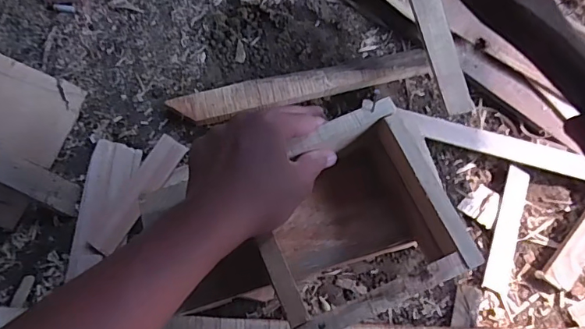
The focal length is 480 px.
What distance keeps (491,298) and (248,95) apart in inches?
13.98

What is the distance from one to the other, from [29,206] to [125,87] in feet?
0.582

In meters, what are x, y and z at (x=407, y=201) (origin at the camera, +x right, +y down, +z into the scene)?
(0.099, 0.032, 0.414)

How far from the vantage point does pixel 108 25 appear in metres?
0.628

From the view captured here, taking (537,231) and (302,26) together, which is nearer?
(537,231)

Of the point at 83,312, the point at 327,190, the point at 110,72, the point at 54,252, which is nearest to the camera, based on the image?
the point at 83,312

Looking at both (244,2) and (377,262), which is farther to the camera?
(244,2)

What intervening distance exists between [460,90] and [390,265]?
0.676 feet

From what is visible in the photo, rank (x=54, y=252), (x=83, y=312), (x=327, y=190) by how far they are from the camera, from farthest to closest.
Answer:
1. (x=54, y=252)
2. (x=327, y=190)
3. (x=83, y=312)

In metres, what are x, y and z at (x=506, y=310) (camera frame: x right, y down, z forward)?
(0.233, 0.159, 0.524)

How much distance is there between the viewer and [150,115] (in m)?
0.578

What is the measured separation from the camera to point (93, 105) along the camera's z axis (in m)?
0.590

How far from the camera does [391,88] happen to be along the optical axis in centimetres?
60.7

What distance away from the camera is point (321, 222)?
43.5 centimetres

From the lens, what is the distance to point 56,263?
0.525 m

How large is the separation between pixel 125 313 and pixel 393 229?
0.247 m

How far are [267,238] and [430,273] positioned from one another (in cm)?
12.4

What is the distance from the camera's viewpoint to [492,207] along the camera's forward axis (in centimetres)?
55.5

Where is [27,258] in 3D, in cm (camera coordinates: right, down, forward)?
(-28.8, 10.2, 52.3)

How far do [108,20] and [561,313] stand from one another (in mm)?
649

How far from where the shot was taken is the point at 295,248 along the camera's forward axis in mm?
424

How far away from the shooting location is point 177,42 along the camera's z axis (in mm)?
615
